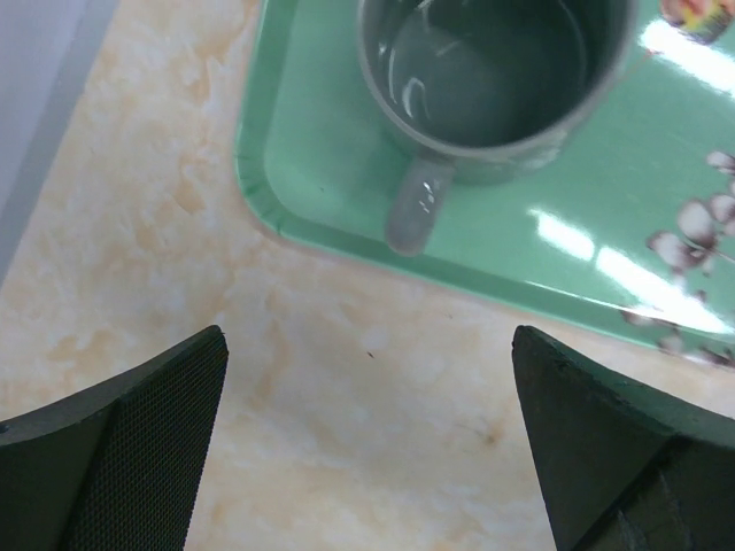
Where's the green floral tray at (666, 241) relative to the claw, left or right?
right
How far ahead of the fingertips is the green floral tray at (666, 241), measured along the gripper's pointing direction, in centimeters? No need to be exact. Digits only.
8
